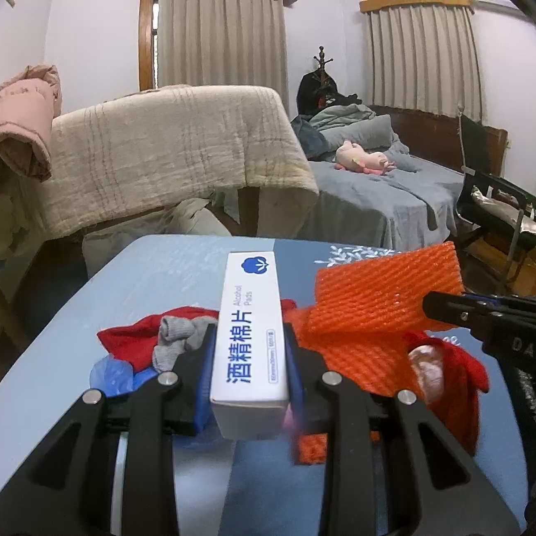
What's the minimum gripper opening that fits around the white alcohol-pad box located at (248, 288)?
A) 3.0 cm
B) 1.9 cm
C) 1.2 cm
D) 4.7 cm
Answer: A
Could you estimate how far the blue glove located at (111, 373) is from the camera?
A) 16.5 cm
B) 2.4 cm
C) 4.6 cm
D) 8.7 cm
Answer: A
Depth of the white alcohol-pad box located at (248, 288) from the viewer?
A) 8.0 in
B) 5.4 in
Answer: B
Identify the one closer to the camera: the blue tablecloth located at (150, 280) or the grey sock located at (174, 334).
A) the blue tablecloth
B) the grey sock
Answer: B
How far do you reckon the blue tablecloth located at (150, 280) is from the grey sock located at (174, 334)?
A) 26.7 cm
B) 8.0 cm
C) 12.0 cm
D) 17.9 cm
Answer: D
